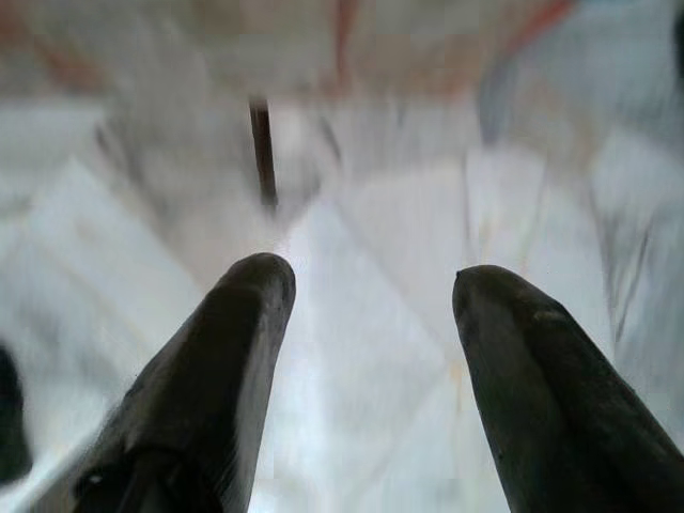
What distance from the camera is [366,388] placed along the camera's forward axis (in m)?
0.659

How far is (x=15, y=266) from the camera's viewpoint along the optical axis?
60.0cm

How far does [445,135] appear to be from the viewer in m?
0.712

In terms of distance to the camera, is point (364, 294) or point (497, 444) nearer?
point (497, 444)

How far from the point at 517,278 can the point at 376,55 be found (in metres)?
0.304

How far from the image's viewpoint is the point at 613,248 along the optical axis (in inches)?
30.66

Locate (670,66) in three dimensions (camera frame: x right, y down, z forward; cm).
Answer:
(67.6, -37.5, 87.0)

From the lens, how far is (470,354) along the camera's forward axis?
0.094 meters

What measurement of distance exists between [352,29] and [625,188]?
74.6 centimetres

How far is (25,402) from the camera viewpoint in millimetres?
594

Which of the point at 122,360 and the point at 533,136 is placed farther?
the point at 533,136

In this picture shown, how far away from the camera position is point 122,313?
0.617 m

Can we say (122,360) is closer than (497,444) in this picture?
No

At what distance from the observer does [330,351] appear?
0.652m

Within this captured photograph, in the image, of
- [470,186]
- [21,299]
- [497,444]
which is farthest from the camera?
[470,186]

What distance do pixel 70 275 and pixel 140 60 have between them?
41.4cm

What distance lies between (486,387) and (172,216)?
2.028 ft

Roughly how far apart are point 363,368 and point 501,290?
60.0 cm

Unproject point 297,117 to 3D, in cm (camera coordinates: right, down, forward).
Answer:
(-6.4, -20.5, 65.8)

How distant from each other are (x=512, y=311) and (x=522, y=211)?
0.728m

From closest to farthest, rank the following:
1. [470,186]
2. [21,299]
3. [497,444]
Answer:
[497,444] → [21,299] → [470,186]

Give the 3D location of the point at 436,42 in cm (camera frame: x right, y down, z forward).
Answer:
(7.6, -16.3, 33.4)

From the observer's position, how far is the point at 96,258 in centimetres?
61.7
